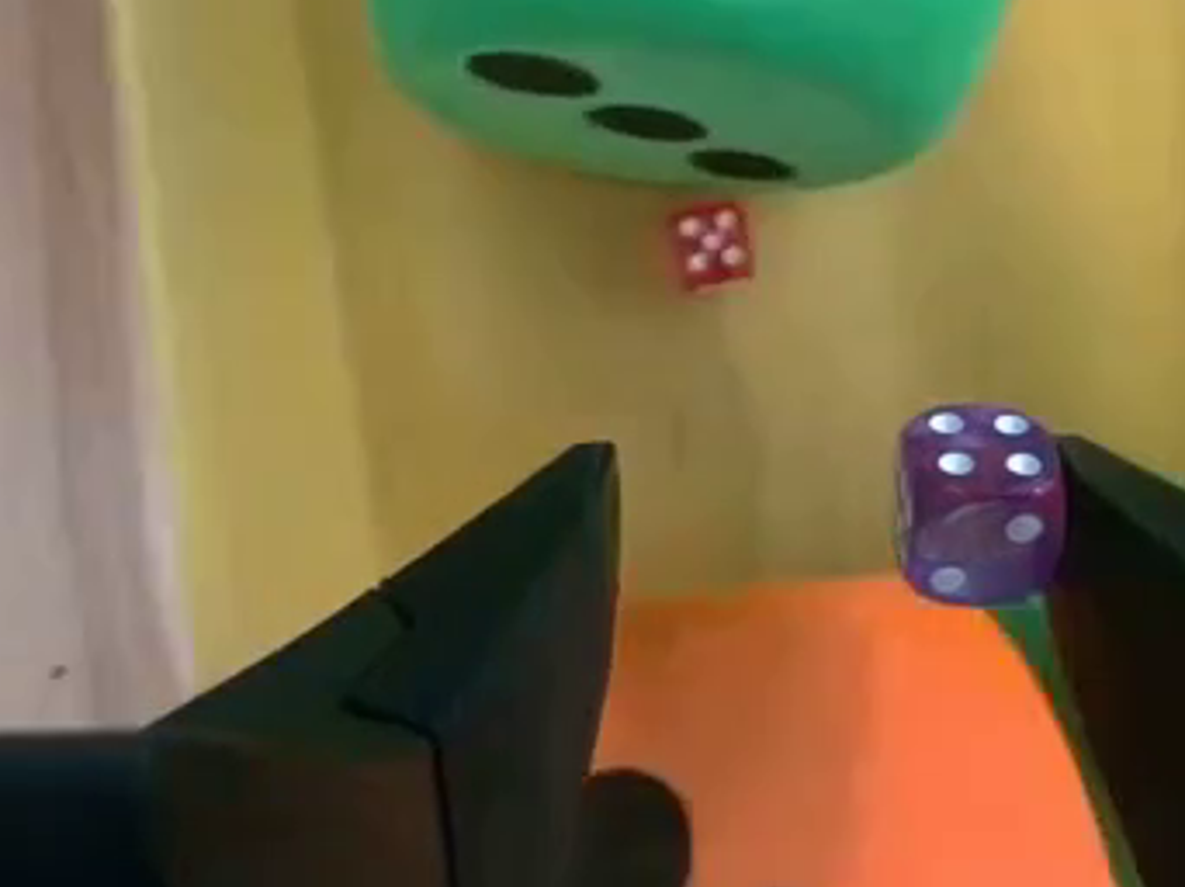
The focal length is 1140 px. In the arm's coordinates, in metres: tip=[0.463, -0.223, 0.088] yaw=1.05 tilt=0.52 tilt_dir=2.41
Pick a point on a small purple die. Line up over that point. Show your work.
Small purple die: at (975, 500)
Where the gripper would land: (856, 510)
Error right in the picture ~ 0.007 m
Error up in the picture ~ 0.000 m
Picture right, in the arm's axes = (cos(yaw), sin(yaw)) = (cos(1.05), sin(1.05)) = (0.498, 0.867)
Picture up, in the arm's axes = (-sin(yaw), cos(yaw)) = (-0.867, 0.498)
Move = error right * picture right + error up * picture up = 0.007 * (0.498, 0.867) + 0.000 * (-0.867, 0.498) = (0.003, 0.006) m
New position = tip + move = (0.463, -0.223) + (0.003, 0.006) = (0.466, -0.217) m
Distance to move = sqrt(0.003**2 + 0.006**2) = 0.007 m
Lined up already (within 0.02 m)? 0.007 < 0.02, so yes
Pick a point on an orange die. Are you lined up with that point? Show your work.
Orange die: at (833, 770)
Where the gripper would land: (856, 510)
Error right in the picture ~ -0.001 m
Error up in the picture ~ -0.027 m
Picture right, in the arm's axes = (cos(yaw), sin(yaw)) = (cos(1.05), sin(1.05)) = (0.498, 0.867)
Picture up, in the arm's axes = (-sin(yaw), cos(yaw)) = (-0.867, 0.498)
Move = error right * picture right + error up * picture up = -0.001 * (0.498, 0.867) + (-0.027) * (-0.867, 0.498) = (0.023, -0.014) m
New position = tip + move = (0.463, -0.223) + (0.023, -0.014) = (0.486, -0.237) m
Distance to move = sqrt(0.023**2 + (-0.014)**2) = 0.027 m
Lined up (within 0.02 m)? 0.027 >= 0.02, so no
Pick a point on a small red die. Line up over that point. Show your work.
Small red die: at (712, 244)
Where the gripper would land: (856, 510)
Error right in the picture ~ -0.007 m
Error up in the picture ~ 0.044 m
Picture right, in the arm's axes = (cos(yaw), sin(yaw)) = (cos(1.05), sin(1.05)) = (0.498, 0.867)
Picture up, in the arm's axes = (-sin(yaw), cos(yaw)) = (-0.867, 0.498)
Move = error right * picture right + error up * picture up = -0.007 * (0.498, 0.867) + 0.044 * (-0.867, 0.498) = (-0.042, 0.016) m
New position = tip + move = (0.463, -0.223) + (-0.042, 0.016) = (0.421, -0.207) m
Distance to move = sqrt((-0.042)**2 + 0.016**2) = 0.045 m
Lined up already (within 0.02 m)? 0.045 >= 0.02, so no
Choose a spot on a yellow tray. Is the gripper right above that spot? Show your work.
Yellow tray: at (161, 289)
Where the gripper would land: (856, 510)
Error right in the picture ~ -0.099 m
Error up in the picture ~ 0.034 m
Picture right, in the arm's axes = (cos(yaw), sin(yaw)) = (cos(1.05), sin(1.05)) = (0.498, 0.867)
Picture up, in the arm's axes = (-sin(yaw), cos(yaw)) = (-0.867, 0.498)
Move = error right * picture right + error up * picture up = -0.099 * (0.498, 0.867) + 0.034 * (-0.867, 0.498) = (-0.079, -0.069) m
New position = tip + move = (0.463, -0.223) + (-0.079, -0.069) = (0.384, -0.292) m
Distance to move = sqrt((-0.079)**2 + (-0.069)**2) = 0.105 m
Lined up (within 0.02 m)? 0.105 >= 0.02, so no
